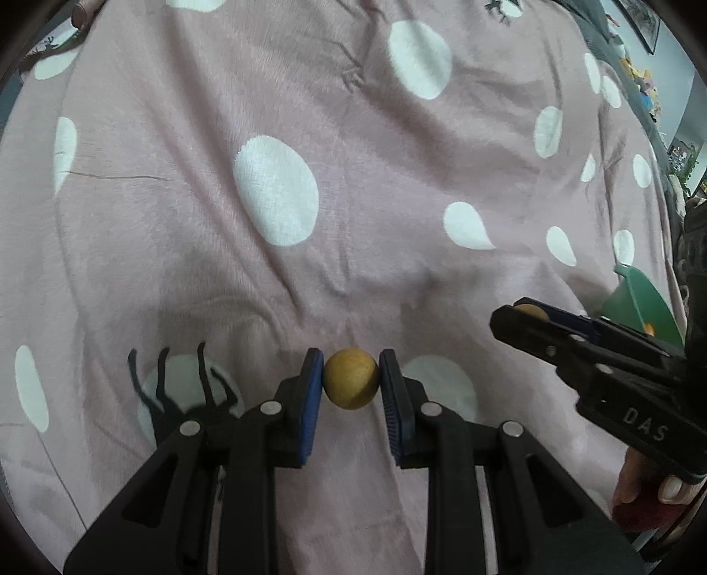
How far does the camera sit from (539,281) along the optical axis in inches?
9.11

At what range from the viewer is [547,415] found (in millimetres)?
168

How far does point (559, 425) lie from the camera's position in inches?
6.34

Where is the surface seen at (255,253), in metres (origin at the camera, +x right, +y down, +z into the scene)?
(-0.060, -0.022, 0.156)

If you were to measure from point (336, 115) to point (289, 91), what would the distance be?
4.2 cm

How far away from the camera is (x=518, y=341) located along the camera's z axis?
10.9cm

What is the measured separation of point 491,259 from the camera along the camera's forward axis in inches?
9.09

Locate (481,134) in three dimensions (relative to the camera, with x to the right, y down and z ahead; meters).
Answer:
(0.122, -0.147, 0.207)

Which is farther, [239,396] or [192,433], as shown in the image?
[239,396]

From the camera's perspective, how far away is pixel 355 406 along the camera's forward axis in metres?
0.108

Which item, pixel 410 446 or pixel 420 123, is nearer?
pixel 410 446

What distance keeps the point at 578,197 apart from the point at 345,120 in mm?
419

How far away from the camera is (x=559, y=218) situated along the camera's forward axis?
32.5cm

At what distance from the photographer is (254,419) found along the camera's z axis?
7.2 cm

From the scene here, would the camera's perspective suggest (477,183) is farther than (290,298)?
Yes

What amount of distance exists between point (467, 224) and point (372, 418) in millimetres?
211

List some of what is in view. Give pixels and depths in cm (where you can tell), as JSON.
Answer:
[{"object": "pink polka-dot cloth", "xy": [354, 199], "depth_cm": 19.6}, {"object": "small round yellow-brown fruit", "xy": [351, 377], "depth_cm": 10.5}, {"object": "green bowl", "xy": [641, 310]}]

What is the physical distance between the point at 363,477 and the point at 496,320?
12.1 cm
